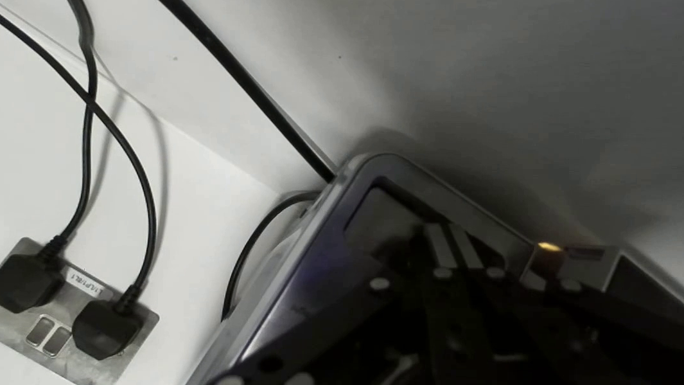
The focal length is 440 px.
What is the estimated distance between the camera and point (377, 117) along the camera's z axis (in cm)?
18.5

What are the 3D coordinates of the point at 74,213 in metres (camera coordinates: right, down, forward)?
(-0.249, 0.020, 0.420)

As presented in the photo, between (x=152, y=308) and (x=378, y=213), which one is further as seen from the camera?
(x=152, y=308)

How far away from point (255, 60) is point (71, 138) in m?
0.313

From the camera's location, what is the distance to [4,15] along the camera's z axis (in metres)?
0.399

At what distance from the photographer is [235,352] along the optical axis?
145mm

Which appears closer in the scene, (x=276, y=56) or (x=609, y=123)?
(x=609, y=123)

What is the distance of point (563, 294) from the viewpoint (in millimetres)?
116

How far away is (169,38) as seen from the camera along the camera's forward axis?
24.1 cm

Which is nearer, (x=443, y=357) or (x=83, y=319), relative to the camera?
(x=443, y=357)

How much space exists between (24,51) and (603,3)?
0.501m

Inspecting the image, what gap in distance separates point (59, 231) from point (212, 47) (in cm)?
30.9

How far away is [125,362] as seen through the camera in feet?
1.358

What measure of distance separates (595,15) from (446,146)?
0.085 m

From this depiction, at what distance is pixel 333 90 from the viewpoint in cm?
18.5

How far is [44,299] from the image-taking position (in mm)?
402

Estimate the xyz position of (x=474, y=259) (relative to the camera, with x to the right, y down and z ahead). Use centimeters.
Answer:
(4.2, 2.1, 13.8)
